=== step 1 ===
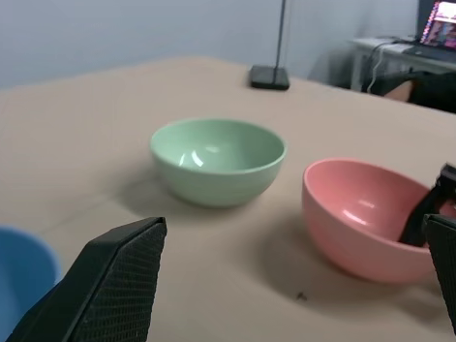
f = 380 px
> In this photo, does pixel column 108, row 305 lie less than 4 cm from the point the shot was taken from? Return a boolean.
false
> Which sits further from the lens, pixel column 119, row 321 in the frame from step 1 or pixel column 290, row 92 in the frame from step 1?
pixel column 290, row 92 in the frame from step 1
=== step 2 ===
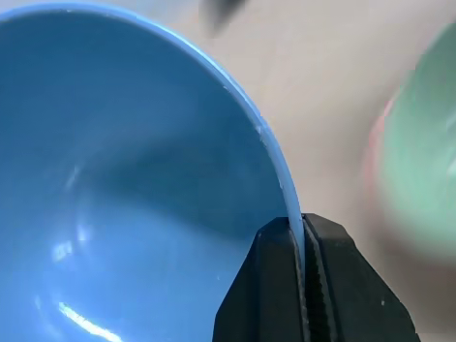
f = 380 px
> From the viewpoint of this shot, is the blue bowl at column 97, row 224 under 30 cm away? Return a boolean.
true
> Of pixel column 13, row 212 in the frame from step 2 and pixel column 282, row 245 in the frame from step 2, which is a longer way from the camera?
pixel column 13, row 212 in the frame from step 2
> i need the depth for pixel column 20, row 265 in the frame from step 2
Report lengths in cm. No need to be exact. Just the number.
15
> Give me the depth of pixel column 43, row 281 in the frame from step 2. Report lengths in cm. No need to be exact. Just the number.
15
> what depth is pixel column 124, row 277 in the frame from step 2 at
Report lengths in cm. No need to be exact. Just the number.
14
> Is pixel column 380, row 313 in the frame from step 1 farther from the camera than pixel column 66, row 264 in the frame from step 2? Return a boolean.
true
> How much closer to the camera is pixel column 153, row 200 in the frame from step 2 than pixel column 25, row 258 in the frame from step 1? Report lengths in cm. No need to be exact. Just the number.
12
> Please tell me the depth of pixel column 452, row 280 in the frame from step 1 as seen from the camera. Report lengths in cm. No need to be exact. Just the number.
8
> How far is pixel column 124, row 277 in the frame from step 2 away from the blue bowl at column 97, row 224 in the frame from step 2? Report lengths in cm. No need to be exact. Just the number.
2
